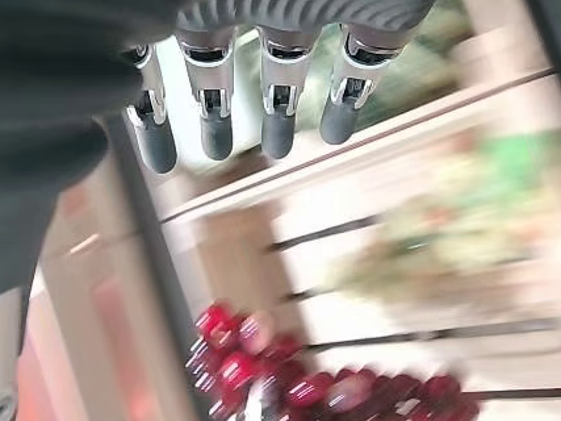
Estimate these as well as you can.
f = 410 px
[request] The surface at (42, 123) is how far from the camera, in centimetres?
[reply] Relative to the camera, the surface at (42, 123) sits at a depth of 5.1 centimetres.
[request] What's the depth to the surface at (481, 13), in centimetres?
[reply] The z-distance from the camera to the surface at (481, 13) is 32.7 centimetres.
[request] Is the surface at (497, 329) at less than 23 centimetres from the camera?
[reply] nope
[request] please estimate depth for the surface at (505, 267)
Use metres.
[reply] The z-distance from the camera to the surface at (505, 267) is 0.437 metres.
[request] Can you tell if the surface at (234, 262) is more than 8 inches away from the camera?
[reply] yep
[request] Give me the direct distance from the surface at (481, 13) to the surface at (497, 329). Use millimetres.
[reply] The surface at (481, 13) and the surface at (497, 329) are 310 millimetres apart.
